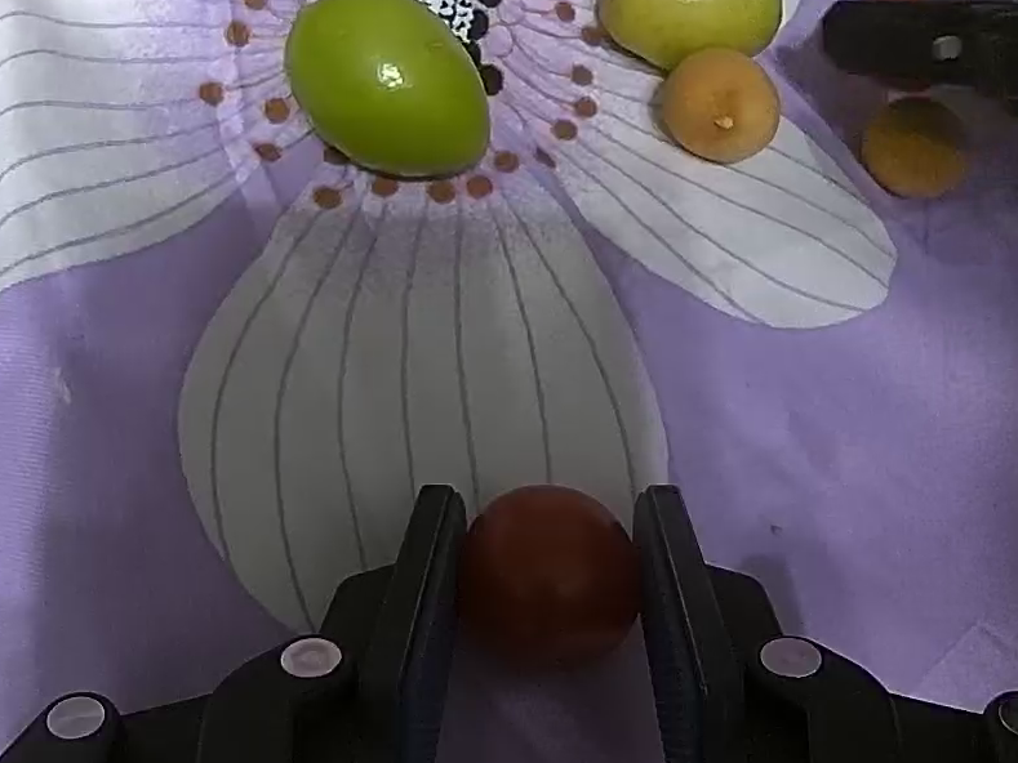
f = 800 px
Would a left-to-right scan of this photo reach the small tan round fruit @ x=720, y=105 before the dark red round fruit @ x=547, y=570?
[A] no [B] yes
A
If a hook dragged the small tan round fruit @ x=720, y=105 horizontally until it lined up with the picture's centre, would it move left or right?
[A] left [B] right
A
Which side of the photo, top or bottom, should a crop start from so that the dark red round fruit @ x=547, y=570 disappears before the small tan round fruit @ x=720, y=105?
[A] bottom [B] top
A
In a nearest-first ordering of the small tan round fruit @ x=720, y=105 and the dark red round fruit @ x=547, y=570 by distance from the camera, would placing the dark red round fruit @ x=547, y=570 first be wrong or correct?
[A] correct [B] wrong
A
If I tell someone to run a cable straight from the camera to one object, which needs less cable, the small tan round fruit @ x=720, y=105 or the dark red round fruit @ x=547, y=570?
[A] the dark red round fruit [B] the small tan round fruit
A
